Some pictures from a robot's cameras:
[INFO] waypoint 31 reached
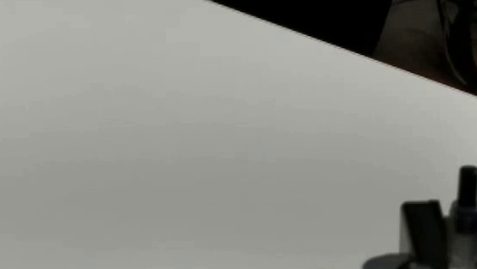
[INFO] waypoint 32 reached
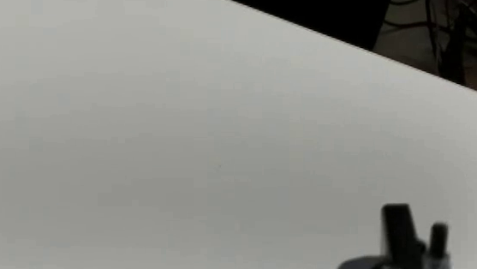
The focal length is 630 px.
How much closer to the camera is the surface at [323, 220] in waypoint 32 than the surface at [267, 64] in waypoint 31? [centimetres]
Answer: 9.6 centimeters.
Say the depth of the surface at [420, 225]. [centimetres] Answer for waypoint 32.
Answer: ~36.4 centimeters.
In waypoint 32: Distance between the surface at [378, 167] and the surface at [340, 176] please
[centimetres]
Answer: ~2.7 centimeters.
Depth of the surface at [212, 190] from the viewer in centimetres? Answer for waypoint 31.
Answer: ~41.0 centimeters.
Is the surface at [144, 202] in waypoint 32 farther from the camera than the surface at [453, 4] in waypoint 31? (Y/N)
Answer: N.
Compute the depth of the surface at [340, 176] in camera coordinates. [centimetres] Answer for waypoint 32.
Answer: ~38.1 centimeters.
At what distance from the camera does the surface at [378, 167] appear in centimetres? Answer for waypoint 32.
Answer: ~38.6 centimeters.
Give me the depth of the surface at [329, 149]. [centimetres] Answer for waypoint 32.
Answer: ~39.2 centimeters.
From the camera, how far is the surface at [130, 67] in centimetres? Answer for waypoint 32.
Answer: ~42.0 centimeters.
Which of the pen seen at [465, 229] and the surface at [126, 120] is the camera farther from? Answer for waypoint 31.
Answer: The surface at [126, 120].
